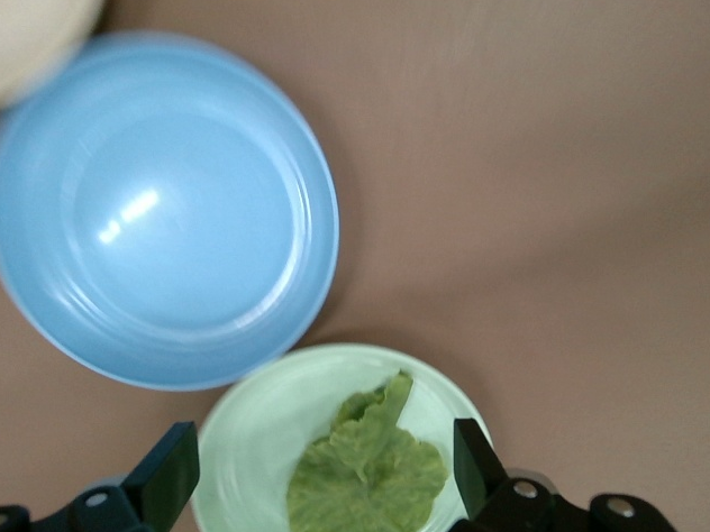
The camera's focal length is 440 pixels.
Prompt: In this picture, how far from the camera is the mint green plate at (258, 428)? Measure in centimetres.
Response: 25.7 centimetres.

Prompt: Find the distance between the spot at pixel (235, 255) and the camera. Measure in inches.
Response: 9.7 inches.

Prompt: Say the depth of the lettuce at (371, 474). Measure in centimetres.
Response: 26.0 centimetres.

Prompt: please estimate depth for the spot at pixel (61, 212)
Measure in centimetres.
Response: 24.3 centimetres.

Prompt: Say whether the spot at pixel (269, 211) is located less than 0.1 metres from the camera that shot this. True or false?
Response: False.

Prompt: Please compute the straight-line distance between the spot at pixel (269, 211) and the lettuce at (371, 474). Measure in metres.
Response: 0.167 metres.

